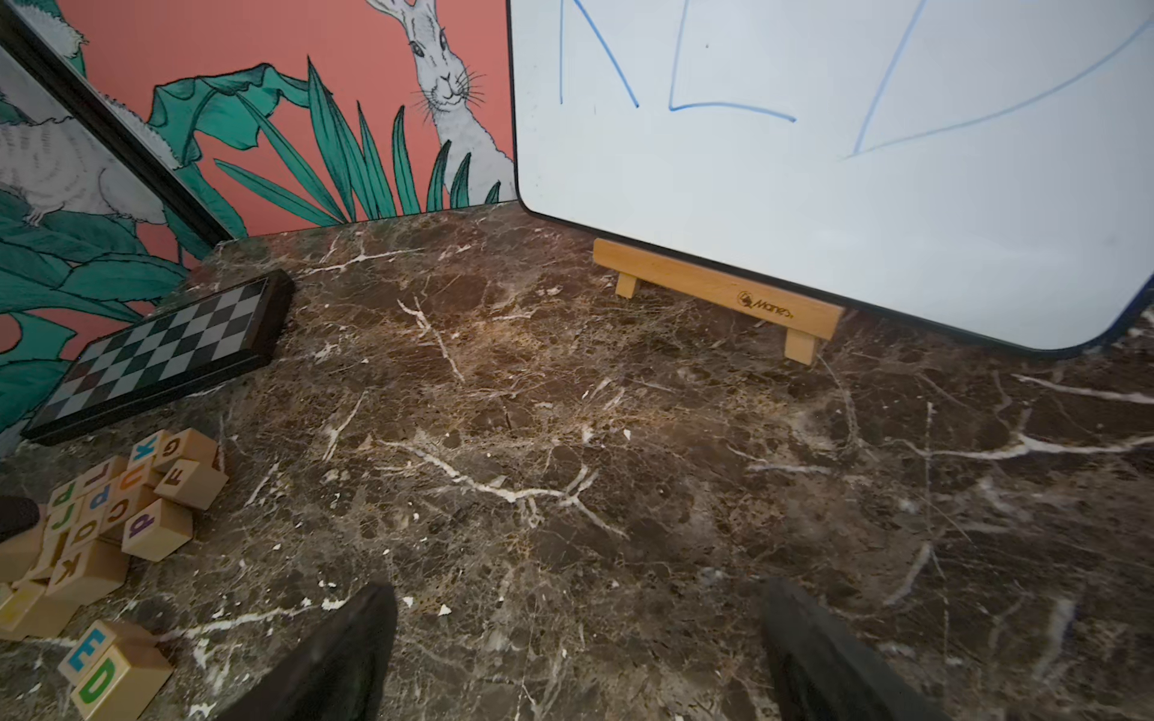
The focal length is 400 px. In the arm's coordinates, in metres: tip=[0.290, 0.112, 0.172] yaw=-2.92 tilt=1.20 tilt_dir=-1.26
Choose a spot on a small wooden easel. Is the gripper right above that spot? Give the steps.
Small wooden easel: at (811, 319)
Where the gripper would land: (644, 685)
Offset right in the picture ≈ 0.133 m
Offset up in the picture ≈ 0.172 m
Picture right, in the arm's axes = (cos(yaw), sin(yaw)) = (cos(-2.92), sin(-2.92)) = (-0.976, -0.220)
Picture up, in the arm's axes = (-sin(yaw), cos(yaw)) = (0.220, -0.976)
Move = offset right · picture right + offset up · picture up = 0.133 · (-0.976, -0.220) + 0.172 · (0.220, -0.976) = (-0.092, -0.197) m
Target = tip + move = (0.290, 0.112) + (-0.092, -0.197) = (0.198, -0.085) m
Length of the move = √((-0.092)² + (-0.197)²) = 0.217 m
Lined up (within 0.02 m)? 0.217 ≥ 0.02, so no
